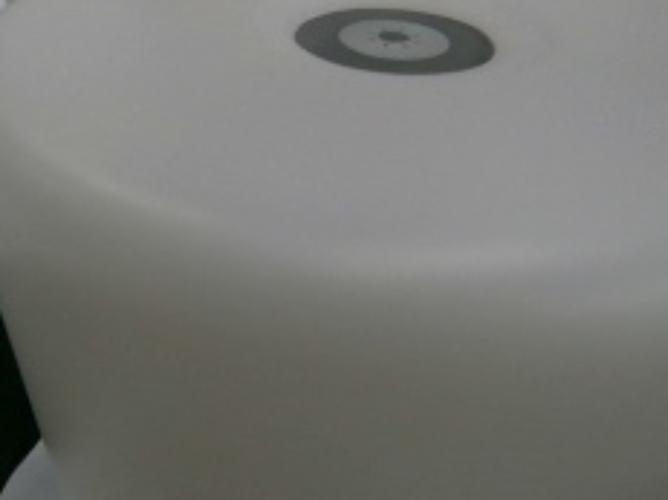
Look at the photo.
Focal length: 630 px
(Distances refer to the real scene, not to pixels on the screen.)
Prompt: Estimate the distance that separates pixel (287, 434) and pixel (461, 368).
Response: 15 mm

Prompt: Quick one: depth of pixel (550, 423)?
Response: Somewhere near 50 mm.

Prompt: Depth to pixel (391, 359), please.
Response: That's 46 mm.

Prompt: Compute the depth of pixel (212, 406) in camera coordinates.
Response: The depth is 51 mm.

Prompt: distance camera pixel (461, 368)
Response: The camera is 46 mm from pixel (461, 368).

